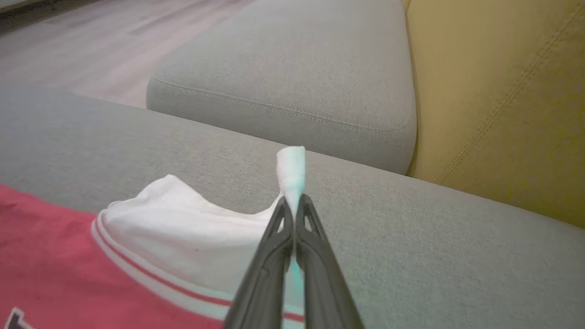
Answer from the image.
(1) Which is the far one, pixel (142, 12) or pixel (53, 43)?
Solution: Pixel (142, 12) is deeper.
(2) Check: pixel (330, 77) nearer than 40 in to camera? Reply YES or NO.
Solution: YES.
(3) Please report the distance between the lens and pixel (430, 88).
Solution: Maybe 18.9 in.
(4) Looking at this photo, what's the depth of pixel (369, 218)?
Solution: About 8.7 in.
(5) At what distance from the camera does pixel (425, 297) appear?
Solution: The camera is 6.7 in from pixel (425, 297).
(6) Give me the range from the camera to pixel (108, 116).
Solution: That's 12.4 in.
